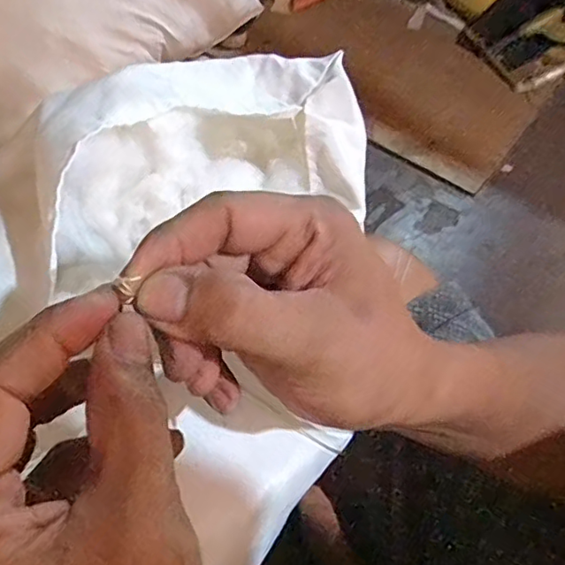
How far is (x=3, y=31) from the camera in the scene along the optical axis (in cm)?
95.6

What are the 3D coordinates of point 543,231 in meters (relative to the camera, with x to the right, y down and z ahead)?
(0.532, -0.109, 1.196)

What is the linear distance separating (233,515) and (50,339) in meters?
0.128

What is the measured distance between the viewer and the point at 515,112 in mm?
1436

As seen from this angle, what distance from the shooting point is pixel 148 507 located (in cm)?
15.4

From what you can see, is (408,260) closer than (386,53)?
Yes

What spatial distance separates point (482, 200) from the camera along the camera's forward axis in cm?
118.5

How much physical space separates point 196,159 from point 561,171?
129.2 centimetres

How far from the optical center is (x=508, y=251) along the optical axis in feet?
3.756

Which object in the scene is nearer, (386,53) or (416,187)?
(416,187)

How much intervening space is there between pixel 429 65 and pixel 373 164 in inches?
21.64

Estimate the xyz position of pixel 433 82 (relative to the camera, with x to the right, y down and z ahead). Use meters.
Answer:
(0.399, -0.532, 1.496)

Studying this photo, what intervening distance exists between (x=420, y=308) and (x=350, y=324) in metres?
0.222

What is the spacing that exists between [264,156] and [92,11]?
0.804m

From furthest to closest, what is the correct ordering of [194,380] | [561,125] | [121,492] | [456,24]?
[456,24], [561,125], [194,380], [121,492]

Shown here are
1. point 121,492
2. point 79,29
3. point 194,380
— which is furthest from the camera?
point 79,29

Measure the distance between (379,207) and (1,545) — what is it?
1.047 metres

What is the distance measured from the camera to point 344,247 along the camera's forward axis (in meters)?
0.210

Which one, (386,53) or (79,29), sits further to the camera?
(386,53)

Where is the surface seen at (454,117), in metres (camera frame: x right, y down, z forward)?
(0.442, -0.431, 1.473)

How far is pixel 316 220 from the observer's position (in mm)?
207

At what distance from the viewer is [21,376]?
156 mm

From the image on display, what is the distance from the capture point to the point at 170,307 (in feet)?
0.614
